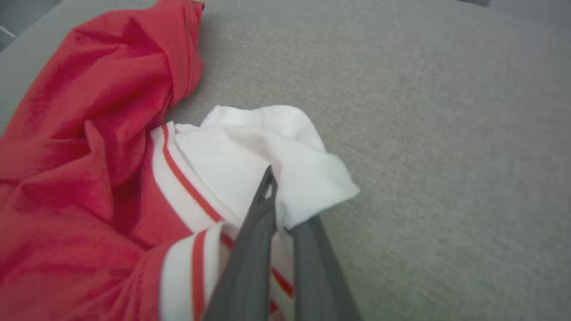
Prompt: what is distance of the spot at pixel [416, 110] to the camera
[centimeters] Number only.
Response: 13.8

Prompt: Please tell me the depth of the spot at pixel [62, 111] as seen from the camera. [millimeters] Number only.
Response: 127

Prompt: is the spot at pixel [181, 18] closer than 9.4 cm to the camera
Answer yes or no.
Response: no

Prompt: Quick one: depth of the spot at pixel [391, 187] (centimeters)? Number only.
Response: 11.9

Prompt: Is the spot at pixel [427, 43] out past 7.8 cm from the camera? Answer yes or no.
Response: yes

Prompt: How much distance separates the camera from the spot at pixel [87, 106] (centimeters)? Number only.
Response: 12.4

